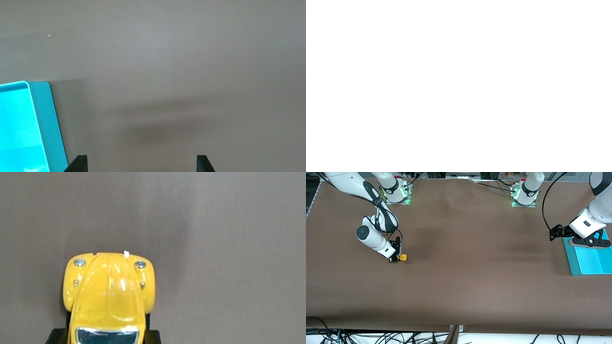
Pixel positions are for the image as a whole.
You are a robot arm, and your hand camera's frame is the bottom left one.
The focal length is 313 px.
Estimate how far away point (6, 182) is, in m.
0.17
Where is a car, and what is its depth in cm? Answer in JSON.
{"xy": [107, 338], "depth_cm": 14.2}
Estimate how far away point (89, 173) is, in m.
0.17
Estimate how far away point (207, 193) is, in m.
0.18
